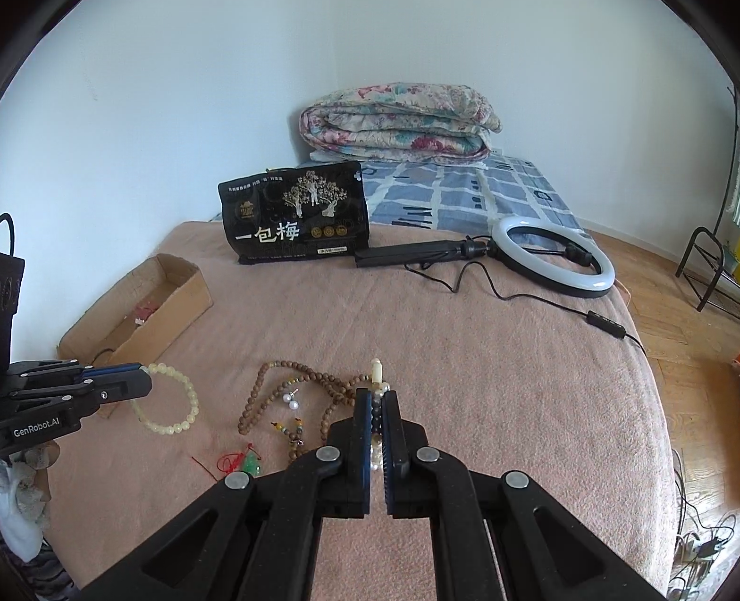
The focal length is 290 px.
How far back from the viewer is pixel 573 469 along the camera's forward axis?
0.185 meters

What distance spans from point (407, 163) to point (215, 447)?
41.41 inches

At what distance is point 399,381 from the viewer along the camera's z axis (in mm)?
281

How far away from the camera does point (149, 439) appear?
224mm

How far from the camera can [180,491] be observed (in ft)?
0.610

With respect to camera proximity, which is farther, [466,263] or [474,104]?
[474,104]

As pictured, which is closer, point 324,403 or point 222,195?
point 324,403

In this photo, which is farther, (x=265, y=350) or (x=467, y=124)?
(x=467, y=124)

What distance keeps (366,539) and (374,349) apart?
19.9 centimetres

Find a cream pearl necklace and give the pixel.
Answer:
(377, 370)

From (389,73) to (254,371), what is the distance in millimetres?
1520

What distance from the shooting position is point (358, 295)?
39.1 cm

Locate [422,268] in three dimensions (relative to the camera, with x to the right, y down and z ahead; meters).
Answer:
(0.079, -0.049, 0.433)

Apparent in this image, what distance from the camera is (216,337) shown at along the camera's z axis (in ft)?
1.125

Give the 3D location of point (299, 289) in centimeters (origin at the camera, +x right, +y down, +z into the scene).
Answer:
(-10.1, -1.6, 40.8)

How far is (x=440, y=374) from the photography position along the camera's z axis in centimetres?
28.5

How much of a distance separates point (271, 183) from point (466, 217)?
41.8 centimetres

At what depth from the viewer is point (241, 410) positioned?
0.260 m

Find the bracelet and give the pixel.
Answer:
(174, 403)
